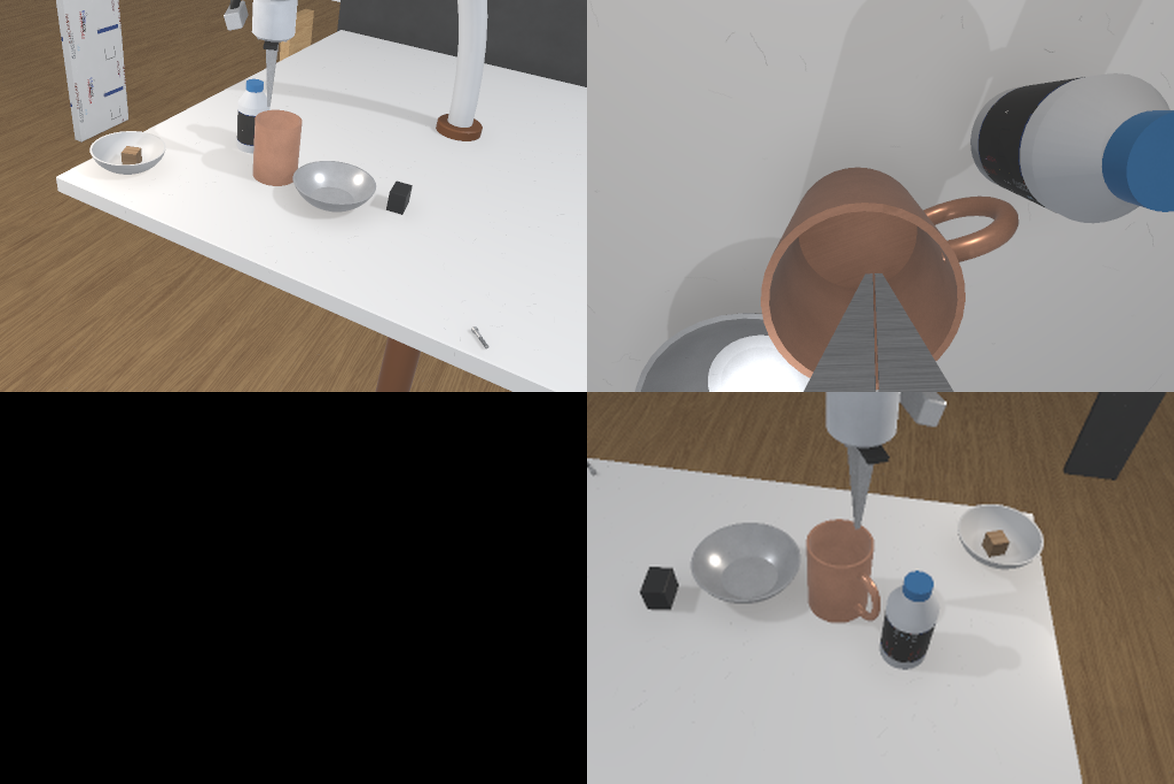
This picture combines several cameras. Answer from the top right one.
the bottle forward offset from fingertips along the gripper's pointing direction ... 20 mm
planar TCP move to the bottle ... Right: 74 mm, up: 38 mm
